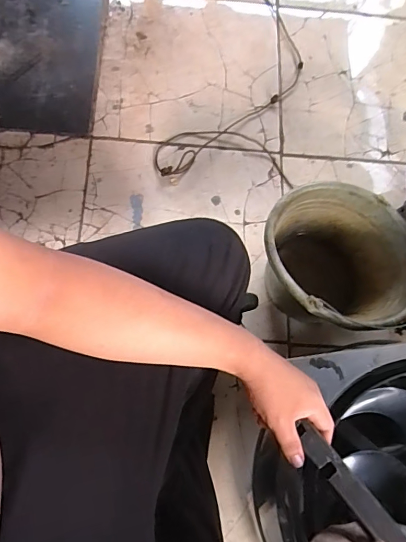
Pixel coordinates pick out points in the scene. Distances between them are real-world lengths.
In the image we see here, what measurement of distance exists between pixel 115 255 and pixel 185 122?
45.3 cm

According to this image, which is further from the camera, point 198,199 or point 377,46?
point 377,46

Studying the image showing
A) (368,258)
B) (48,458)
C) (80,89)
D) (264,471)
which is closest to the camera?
(48,458)

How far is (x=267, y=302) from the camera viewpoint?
794 mm

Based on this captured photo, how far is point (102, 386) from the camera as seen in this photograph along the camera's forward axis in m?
0.44

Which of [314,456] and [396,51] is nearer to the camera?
[314,456]

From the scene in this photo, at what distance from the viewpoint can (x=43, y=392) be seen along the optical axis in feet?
1.38

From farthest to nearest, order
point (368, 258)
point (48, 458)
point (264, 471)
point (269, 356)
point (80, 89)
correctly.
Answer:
point (80, 89) → point (368, 258) → point (264, 471) → point (269, 356) → point (48, 458)

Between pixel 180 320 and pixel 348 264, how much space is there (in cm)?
45.7

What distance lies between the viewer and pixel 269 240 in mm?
644

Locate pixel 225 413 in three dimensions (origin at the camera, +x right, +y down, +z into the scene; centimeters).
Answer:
(3.9, 24.6, 72.7)

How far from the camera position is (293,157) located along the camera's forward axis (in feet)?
2.88

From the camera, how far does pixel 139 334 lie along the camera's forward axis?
43.3cm

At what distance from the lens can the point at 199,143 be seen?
33.73 inches

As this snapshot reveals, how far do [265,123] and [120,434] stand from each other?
687 mm

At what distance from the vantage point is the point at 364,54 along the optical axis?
927 mm

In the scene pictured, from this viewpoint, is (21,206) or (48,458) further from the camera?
(21,206)

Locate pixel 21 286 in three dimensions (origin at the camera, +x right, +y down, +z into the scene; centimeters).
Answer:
(-15.9, 1.4, 35.8)

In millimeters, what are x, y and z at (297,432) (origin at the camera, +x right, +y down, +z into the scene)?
(104, 180, 472)

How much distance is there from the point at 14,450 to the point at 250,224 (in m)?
0.57

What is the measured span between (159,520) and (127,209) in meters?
0.53

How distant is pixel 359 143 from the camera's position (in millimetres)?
893

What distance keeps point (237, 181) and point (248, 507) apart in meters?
0.59
